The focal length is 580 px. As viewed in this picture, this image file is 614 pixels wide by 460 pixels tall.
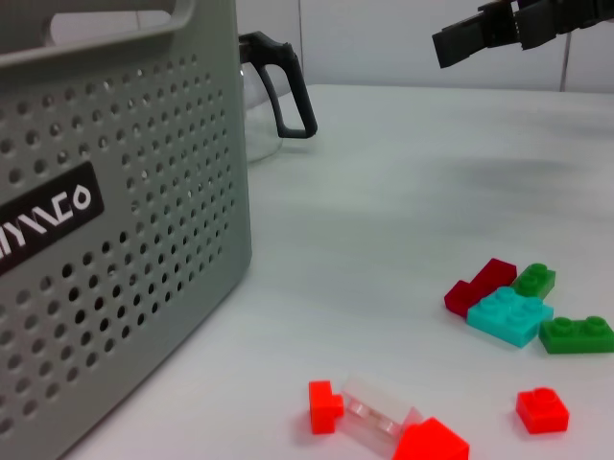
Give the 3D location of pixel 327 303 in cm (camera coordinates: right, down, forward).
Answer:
(1.5, 4.1, 34.0)

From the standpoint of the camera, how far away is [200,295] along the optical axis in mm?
308

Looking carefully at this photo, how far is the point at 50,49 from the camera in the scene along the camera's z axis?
0.639ft

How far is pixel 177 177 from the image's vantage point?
0.904ft

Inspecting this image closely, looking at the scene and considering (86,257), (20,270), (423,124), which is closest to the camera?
(20,270)

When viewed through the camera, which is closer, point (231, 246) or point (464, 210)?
point (231, 246)

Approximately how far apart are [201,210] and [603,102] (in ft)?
2.010

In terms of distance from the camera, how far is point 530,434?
0.241 metres

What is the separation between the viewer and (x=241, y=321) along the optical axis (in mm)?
328

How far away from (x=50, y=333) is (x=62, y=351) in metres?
0.010

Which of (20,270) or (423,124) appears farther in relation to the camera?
(423,124)

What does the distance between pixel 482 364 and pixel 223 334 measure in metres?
0.134

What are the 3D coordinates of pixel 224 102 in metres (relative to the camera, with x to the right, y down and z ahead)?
(-0.041, -0.070, 0.308)

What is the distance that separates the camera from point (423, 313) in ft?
1.066

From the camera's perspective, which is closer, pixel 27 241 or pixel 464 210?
pixel 27 241

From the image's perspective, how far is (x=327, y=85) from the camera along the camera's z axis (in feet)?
3.016

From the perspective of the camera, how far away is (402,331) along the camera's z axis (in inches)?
12.24

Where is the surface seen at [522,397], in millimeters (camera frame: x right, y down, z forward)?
(93, 69, 248)

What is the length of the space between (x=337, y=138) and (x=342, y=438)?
0.447m

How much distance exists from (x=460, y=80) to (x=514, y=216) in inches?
18.60

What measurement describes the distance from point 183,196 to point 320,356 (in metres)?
0.105

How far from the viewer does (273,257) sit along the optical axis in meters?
0.397

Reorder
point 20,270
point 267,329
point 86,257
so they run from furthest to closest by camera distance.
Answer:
point 267,329 → point 86,257 → point 20,270
